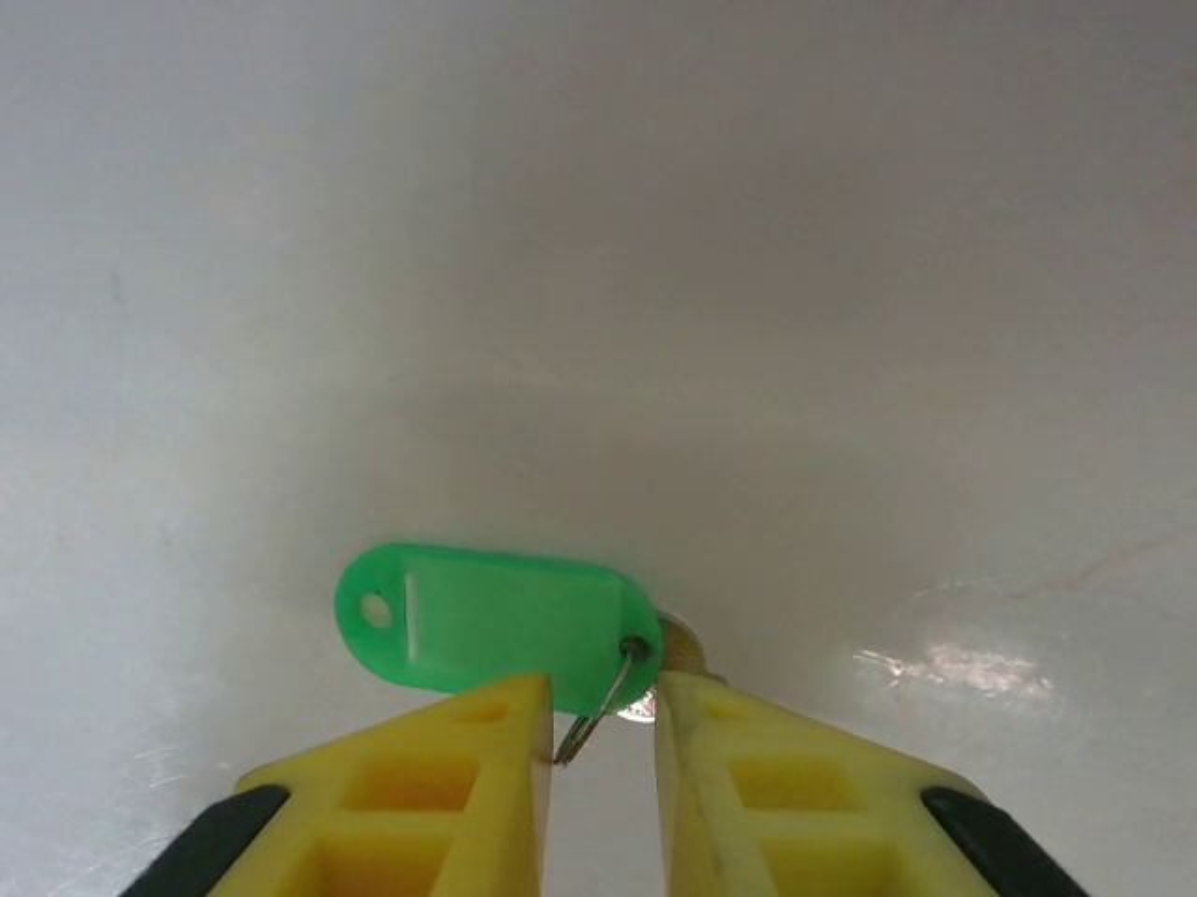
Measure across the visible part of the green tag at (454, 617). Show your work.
True size ≈ 4.7 cm
Edges: (337, 598), (660, 652)
Size in pixels = √((660 − 337)² + (652 − 598)²) = 327 px
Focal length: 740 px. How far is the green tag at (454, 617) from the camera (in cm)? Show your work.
Distance from the camera = focal length × true size ÷ size in pixels = 740 × 4.7 ÷ 327 = 10.6 cm
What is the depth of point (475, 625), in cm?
10.2
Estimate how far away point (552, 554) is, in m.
0.10
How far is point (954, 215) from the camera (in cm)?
8.1
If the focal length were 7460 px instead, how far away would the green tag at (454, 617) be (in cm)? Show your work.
Distance from the camera = focal length × true size ÷ size in pixels = 7460 × 4.7 ÷ 327 = 107.2 cm
